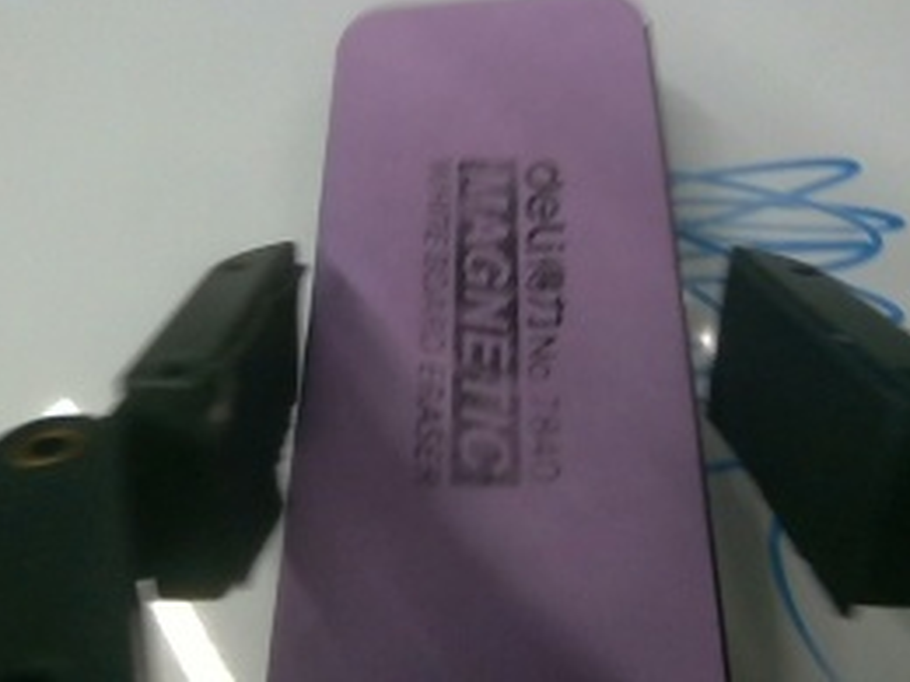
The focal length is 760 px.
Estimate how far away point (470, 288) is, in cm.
9.4
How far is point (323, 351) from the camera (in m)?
0.092
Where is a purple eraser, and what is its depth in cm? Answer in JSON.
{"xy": [498, 543], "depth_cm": 8.2}
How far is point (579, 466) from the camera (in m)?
0.084
